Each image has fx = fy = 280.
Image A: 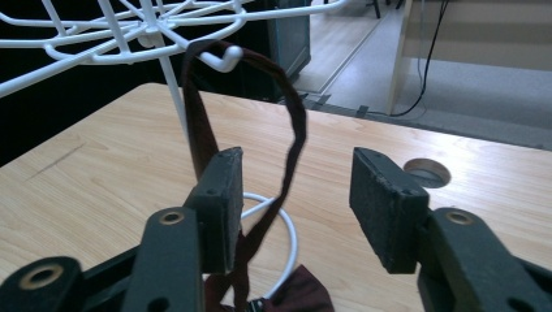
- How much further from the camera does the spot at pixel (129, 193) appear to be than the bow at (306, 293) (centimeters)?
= 11.9
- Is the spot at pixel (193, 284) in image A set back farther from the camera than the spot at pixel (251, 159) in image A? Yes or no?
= No.
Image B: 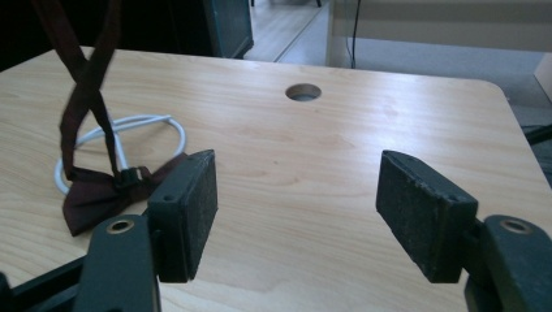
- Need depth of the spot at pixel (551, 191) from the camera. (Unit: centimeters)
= 24.8
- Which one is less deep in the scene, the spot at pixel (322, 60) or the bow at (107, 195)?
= bow at (107, 195)
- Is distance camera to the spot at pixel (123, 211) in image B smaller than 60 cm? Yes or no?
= Yes.
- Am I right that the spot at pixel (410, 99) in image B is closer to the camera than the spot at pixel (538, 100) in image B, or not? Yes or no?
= Yes.
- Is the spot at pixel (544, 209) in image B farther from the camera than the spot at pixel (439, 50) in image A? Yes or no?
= No.
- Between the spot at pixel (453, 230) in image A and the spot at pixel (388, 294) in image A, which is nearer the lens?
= spot at pixel (453, 230) in image A
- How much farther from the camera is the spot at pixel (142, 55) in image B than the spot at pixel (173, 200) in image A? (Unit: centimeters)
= 20.8
